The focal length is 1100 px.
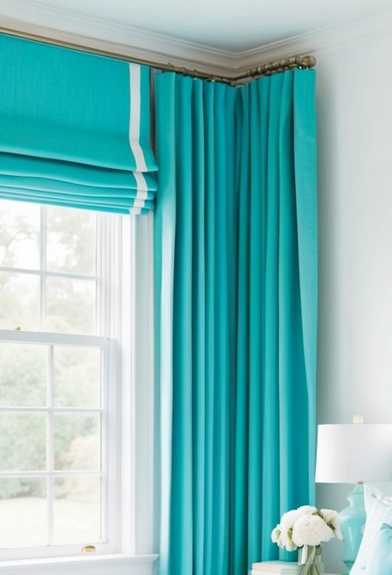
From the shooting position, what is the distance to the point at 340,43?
4644 millimetres

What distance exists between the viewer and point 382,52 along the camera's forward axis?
14.8 ft

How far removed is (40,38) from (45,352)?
1223mm

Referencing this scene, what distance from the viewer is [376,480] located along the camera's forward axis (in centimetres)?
397

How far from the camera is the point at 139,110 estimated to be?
460 centimetres

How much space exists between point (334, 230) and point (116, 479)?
138 cm

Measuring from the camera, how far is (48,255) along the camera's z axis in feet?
14.6

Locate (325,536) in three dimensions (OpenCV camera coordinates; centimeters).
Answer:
(48, 92, 404)

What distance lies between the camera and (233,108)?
4866 millimetres

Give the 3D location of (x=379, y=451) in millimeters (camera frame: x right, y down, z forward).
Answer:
(669, 597, 3989)

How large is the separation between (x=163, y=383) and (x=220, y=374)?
29 centimetres

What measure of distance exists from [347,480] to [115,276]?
1339 millimetres

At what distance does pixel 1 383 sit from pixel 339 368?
138 centimetres

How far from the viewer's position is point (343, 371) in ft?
14.8

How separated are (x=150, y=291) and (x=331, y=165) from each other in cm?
93

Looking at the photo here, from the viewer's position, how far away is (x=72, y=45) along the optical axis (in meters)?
4.40

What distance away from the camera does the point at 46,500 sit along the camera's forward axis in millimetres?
4319

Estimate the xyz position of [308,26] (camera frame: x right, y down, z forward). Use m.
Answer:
(0.47, -1.08, 4.65)
